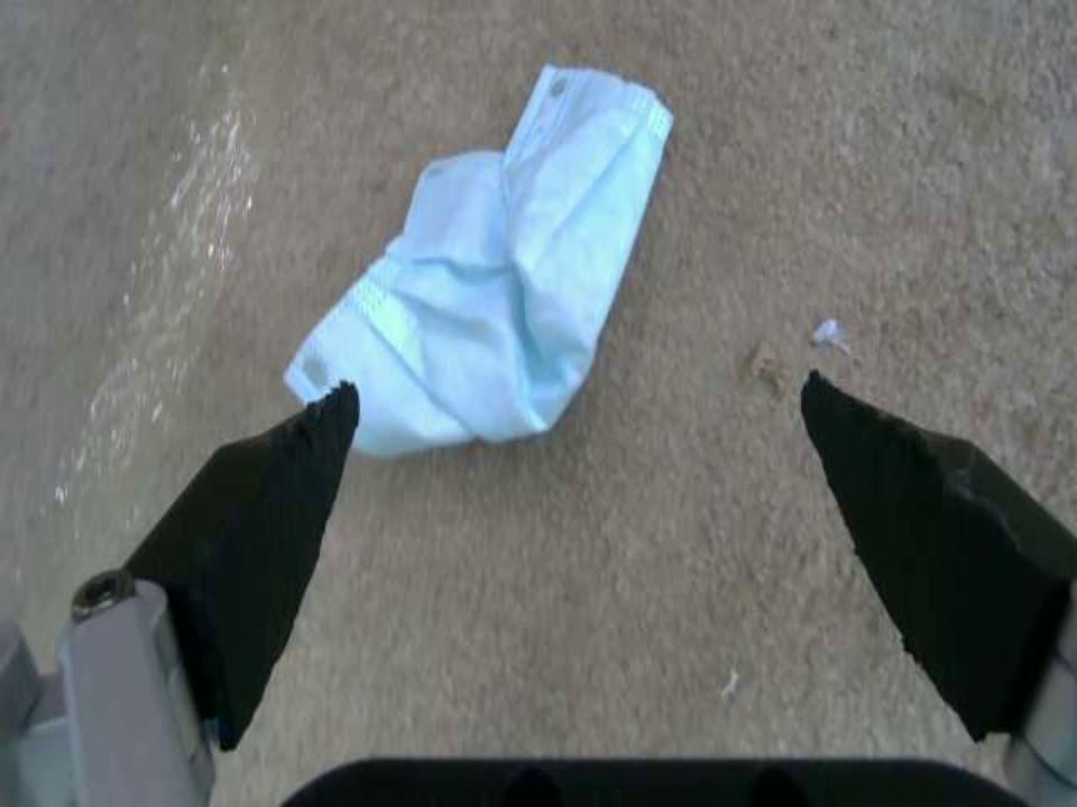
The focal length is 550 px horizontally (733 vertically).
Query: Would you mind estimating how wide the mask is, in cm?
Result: It's about 8 centimetres across.
